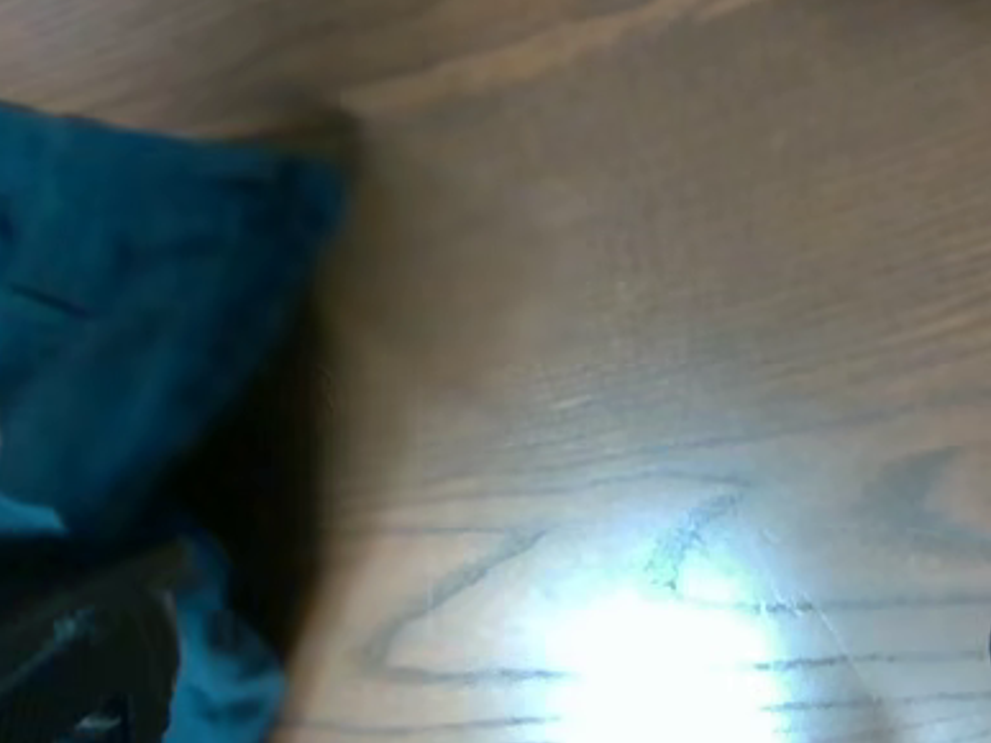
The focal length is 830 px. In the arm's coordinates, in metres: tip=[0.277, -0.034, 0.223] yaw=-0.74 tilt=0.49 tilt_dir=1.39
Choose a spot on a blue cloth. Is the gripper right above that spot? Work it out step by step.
Blue cloth: at (65, 252)
Spot straight below the gripper: (748, 409)
Gap right in the picture: about -0.324 m
Gap up in the picture: about 0.066 m
Picture right, in the arm's axes = (cos(yaw), sin(yaw)) = (cos(-0.74), sin(-0.74)) = (0.738, -0.674)
Picture up, in the arm's axes = (-sin(yaw), cos(yaw)) = (0.674, 0.738)
Move = gap right * picture right + gap up * picture up = -0.324 * (0.738, -0.674) + 0.066 * (0.674, 0.738) = (-0.195, 0.267) m
New position = tip + move = (0.277, -0.034) + (-0.195, 0.267) = (0.082, 0.233) m
Length of the move = sqrt((-0.195)^2 + 0.267^2) = 0.331 m
Lined up (within 0.02 m)? 0.331 >= 0.02, so no
